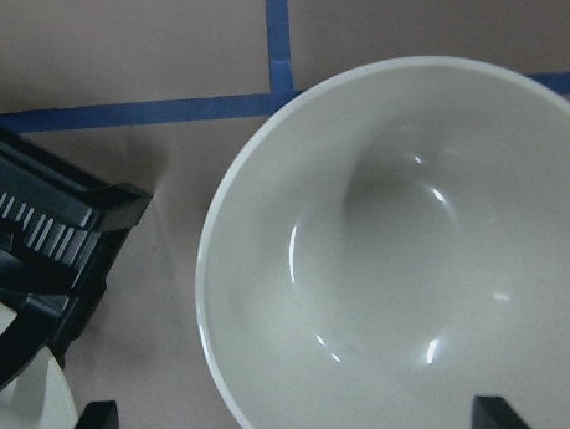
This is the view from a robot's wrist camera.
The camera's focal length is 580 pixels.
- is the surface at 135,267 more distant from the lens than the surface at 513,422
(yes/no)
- Yes
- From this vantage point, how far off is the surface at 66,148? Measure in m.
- Roughly 0.253 m
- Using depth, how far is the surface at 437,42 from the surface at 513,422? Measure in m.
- Roughly 0.171 m
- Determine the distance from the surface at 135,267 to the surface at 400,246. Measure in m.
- Roughly 0.120 m
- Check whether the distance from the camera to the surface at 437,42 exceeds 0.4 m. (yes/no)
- No
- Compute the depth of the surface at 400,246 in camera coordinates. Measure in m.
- Roughly 0.264 m
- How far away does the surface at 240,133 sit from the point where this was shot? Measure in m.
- Roughly 0.254 m
